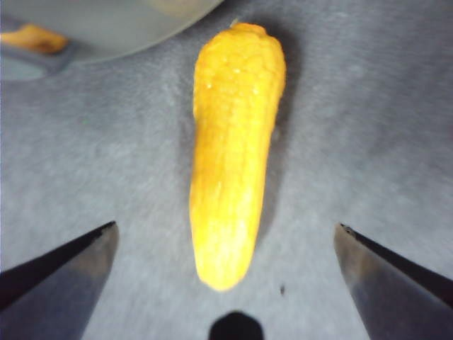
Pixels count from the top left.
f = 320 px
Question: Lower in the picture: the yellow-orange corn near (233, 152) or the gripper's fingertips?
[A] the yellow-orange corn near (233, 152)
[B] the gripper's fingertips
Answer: B

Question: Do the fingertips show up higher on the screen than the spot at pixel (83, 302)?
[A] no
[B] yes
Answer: B

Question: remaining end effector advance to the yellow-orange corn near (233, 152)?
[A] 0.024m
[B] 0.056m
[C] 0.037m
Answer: A

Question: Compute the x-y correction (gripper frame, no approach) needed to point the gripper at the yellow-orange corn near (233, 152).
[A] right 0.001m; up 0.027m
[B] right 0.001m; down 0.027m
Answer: A

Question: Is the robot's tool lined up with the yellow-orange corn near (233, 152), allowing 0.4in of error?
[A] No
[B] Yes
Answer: A

